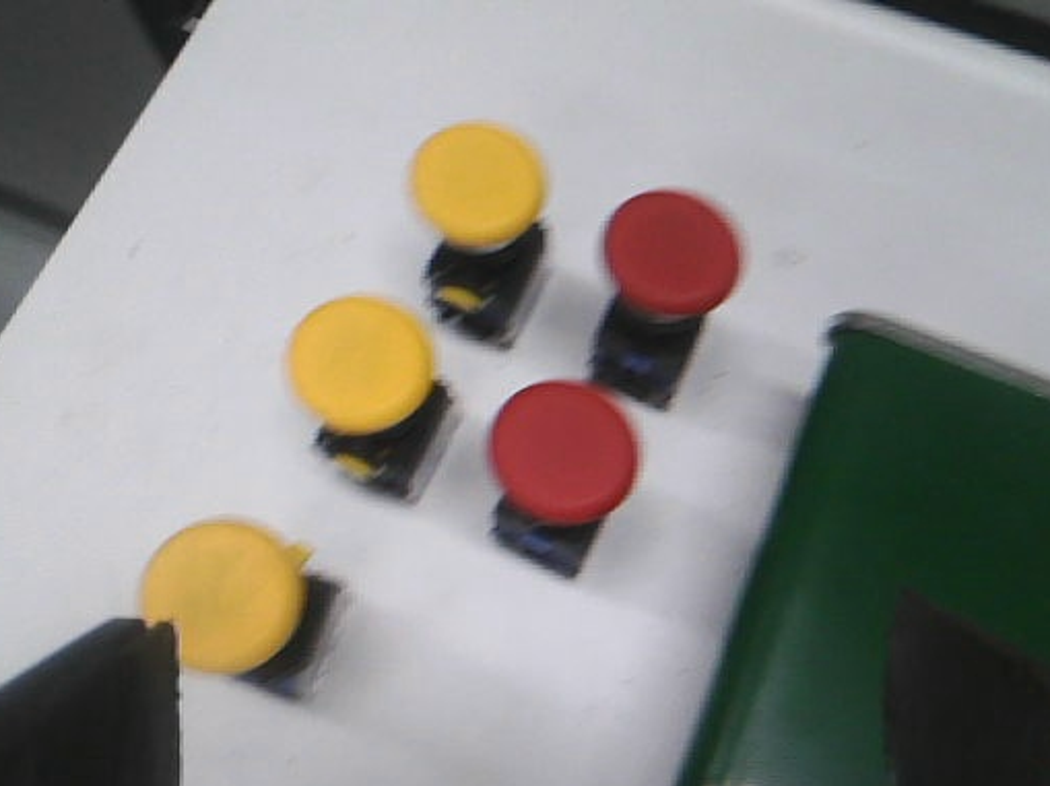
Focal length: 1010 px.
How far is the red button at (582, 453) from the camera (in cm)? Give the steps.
Actual span ≈ 3.6 cm
Endpoints: (489, 453), (636, 453)
Apparent span = 636 - 489 = 147 px
Distance = focal length × actual span / apparent span = 1010 × 3.6 / 147 = 24.7 cm
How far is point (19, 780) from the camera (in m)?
0.072
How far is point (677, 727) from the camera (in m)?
0.299
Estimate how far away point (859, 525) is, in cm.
24.8
